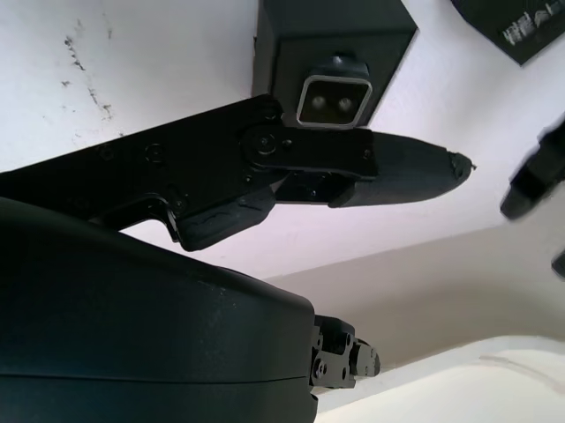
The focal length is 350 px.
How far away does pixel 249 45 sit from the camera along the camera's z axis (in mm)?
227

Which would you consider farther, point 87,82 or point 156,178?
point 87,82

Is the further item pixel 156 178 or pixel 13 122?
pixel 13 122

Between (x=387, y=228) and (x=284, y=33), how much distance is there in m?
0.53

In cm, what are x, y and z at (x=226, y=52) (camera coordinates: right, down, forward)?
(-4.2, -10.5, 22.7)

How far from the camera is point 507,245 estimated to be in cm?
83.7

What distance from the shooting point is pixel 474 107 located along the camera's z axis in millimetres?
368

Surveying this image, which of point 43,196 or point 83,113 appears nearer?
point 43,196

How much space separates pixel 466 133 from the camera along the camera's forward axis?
0.41 m

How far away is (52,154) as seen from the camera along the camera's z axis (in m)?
0.26

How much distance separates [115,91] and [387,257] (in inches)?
28.47

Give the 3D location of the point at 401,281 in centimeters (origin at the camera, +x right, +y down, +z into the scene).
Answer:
(26.4, 16.4, 81.9)

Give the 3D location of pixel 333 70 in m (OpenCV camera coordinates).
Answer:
(0.026, -0.084, 0.203)

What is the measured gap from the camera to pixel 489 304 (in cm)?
77.6

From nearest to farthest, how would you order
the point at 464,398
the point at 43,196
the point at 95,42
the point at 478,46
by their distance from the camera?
the point at 43,196 < the point at 95,42 < the point at 478,46 < the point at 464,398

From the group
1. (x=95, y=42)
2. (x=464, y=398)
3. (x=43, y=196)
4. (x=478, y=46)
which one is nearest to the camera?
(x=43, y=196)

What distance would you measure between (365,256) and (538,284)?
40.2cm

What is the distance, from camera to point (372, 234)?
66.7 centimetres

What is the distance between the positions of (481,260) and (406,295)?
0.20m

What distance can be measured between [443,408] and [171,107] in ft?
2.43

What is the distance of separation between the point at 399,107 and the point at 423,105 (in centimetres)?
2.7

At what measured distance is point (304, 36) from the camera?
0.608 ft

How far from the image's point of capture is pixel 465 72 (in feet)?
1.02
